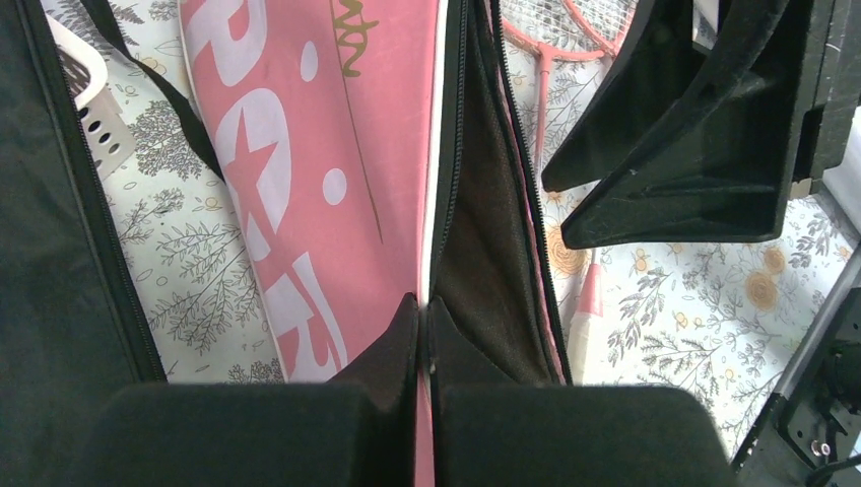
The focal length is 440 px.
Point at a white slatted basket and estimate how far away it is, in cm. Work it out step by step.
Position in the image: (109, 136)
Endpoints: (76, 36), (119, 166)
Size in pixels = √((119 − 76)² + (166 − 36)²) = 137 px
Physical size ≈ 8.5 cm
Distance = focal length × physical size ÷ size in pixels = 440 × 8.5 ÷ 137 = 27.3 cm
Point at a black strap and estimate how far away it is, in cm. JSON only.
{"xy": [189, 119], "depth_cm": 31.3}
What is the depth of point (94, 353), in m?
0.21
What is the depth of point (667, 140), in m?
0.16
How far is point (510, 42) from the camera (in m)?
0.41
